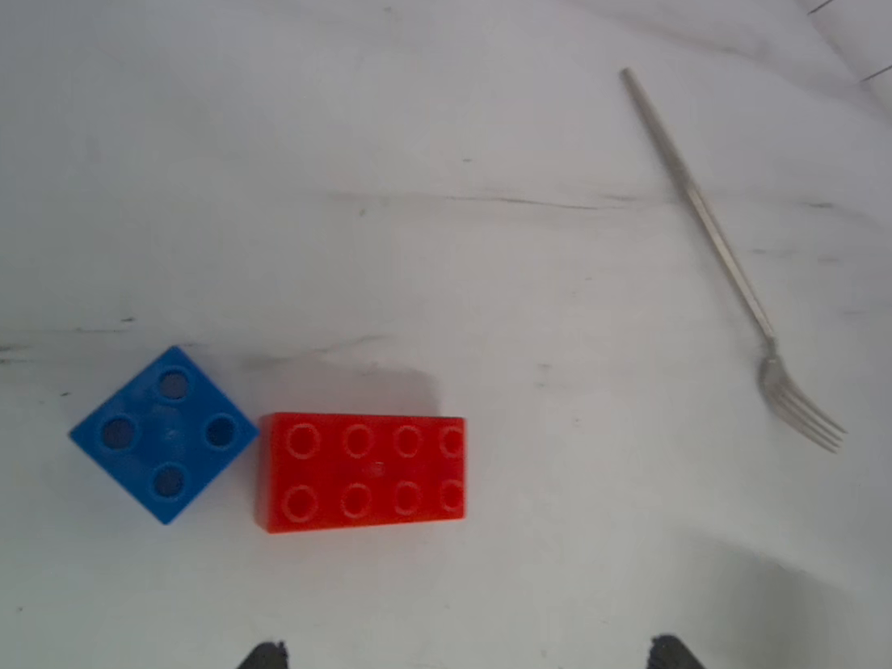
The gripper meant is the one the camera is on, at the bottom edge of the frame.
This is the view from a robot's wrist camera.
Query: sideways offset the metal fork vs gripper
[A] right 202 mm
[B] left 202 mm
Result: A
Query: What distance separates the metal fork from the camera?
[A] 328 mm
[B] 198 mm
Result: A
